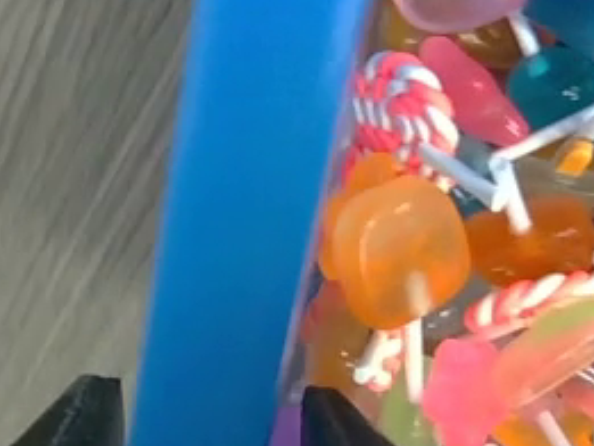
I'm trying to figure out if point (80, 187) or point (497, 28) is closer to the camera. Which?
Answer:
point (497, 28)
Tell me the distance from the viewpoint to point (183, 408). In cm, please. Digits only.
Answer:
9.6
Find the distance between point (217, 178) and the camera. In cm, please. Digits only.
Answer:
9.0
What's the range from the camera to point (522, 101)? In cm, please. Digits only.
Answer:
15.4
